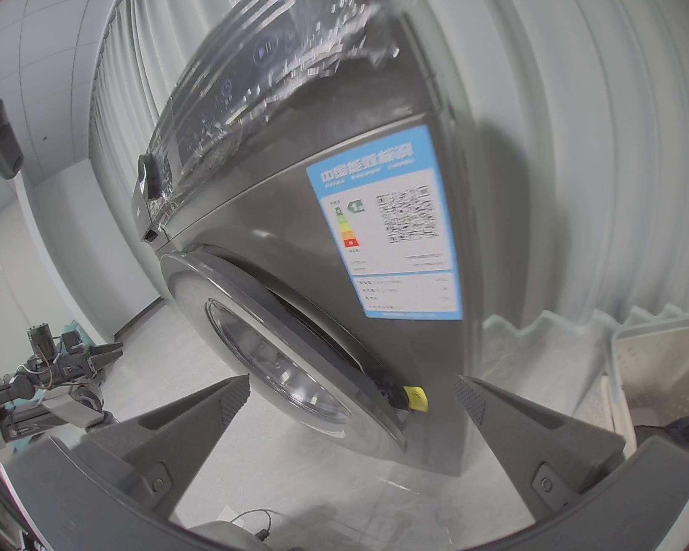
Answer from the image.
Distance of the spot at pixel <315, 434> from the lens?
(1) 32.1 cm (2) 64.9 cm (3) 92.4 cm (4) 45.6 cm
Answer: 2
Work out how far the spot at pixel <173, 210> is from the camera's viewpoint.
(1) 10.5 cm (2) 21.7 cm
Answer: 2
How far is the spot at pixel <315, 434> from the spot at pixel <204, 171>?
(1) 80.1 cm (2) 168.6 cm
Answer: 1
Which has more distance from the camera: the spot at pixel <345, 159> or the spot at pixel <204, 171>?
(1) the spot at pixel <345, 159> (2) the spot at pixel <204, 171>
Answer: 2
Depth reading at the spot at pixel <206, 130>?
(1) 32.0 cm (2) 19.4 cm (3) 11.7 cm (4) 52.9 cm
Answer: 3
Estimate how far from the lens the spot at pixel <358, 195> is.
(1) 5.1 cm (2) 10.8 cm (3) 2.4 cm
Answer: 2
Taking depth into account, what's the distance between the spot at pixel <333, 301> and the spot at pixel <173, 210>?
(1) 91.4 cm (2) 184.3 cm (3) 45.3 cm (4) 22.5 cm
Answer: 4
